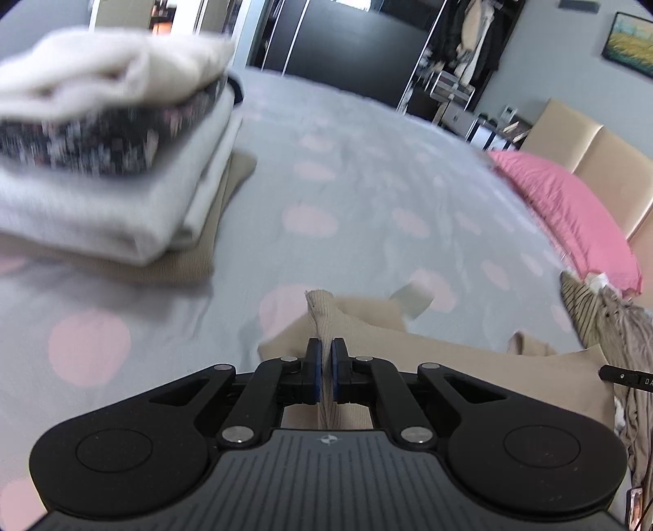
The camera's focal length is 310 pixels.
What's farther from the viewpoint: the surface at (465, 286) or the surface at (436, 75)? surface at (436, 75)
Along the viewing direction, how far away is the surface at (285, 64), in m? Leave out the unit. 1.940
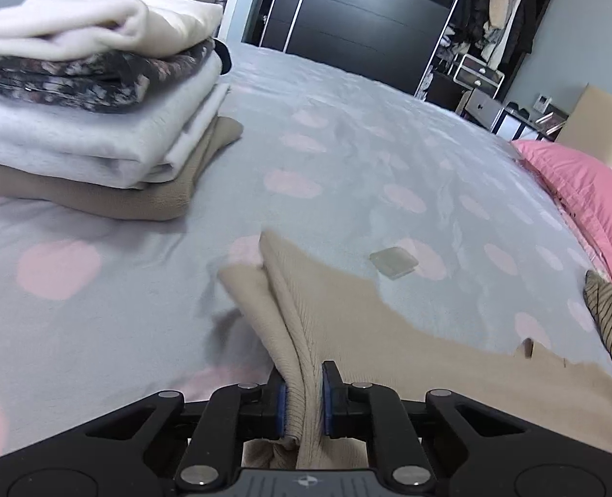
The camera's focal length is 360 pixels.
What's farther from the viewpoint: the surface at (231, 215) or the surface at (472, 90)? surface at (472, 90)
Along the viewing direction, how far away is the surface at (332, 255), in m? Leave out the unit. 0.354
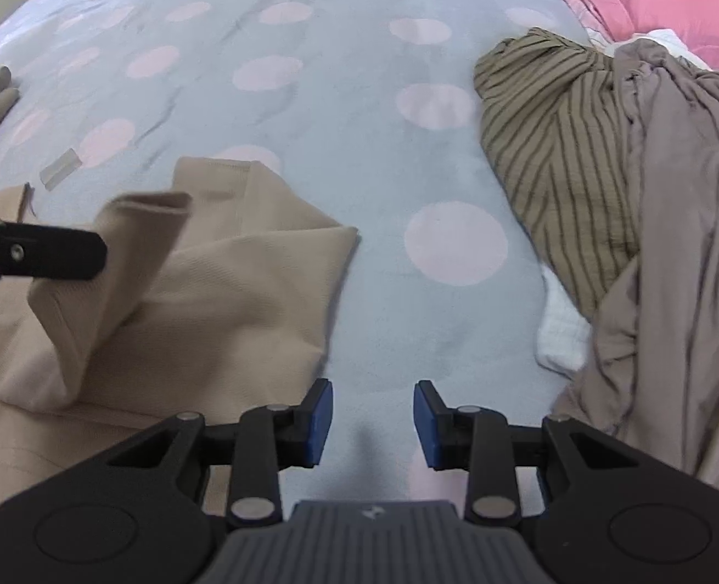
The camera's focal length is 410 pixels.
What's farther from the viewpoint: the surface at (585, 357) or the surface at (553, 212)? surface at (553, 212)
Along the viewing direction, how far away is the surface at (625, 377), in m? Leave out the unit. 0.191
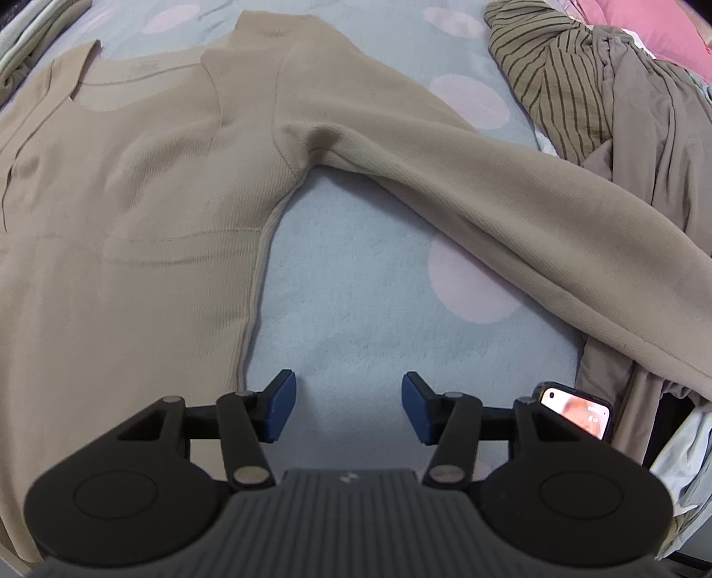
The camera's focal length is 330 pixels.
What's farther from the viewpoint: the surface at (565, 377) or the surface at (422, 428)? surface at (565, 377)
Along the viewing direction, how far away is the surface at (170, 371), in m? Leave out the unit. 0.165
